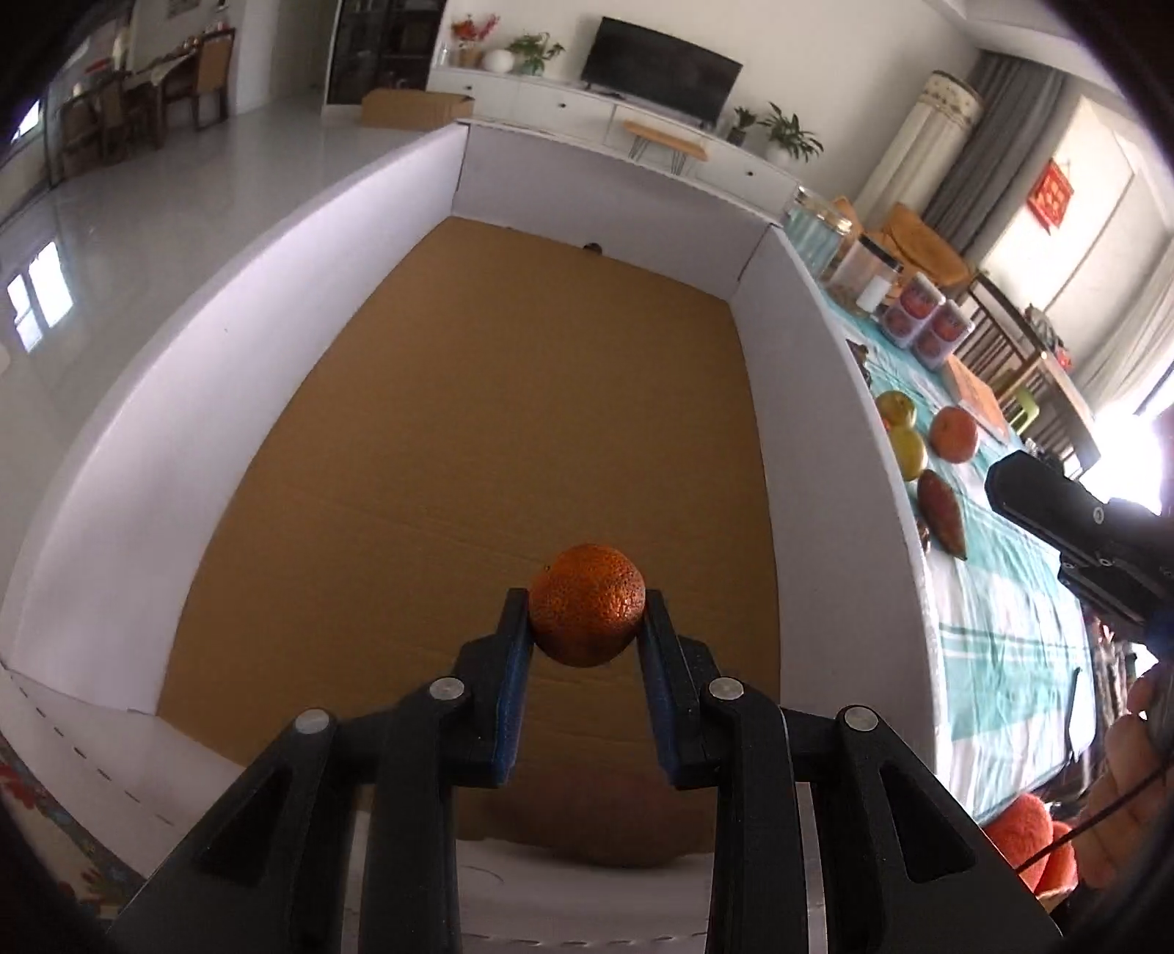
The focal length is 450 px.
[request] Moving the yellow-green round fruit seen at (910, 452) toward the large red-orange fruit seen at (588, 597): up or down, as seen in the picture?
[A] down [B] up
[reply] [A]
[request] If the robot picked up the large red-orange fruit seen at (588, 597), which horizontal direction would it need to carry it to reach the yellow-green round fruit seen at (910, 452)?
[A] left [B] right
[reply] [B]
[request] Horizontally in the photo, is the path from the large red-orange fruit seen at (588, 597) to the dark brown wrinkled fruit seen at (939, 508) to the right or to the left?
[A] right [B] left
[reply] [A]
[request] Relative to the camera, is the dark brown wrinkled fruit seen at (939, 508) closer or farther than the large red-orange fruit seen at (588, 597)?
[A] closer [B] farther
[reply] [B]
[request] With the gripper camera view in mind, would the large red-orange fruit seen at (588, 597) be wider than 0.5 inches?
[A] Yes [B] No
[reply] [A]
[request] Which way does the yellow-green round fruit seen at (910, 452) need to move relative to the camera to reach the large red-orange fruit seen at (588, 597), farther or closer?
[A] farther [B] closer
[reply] [B]
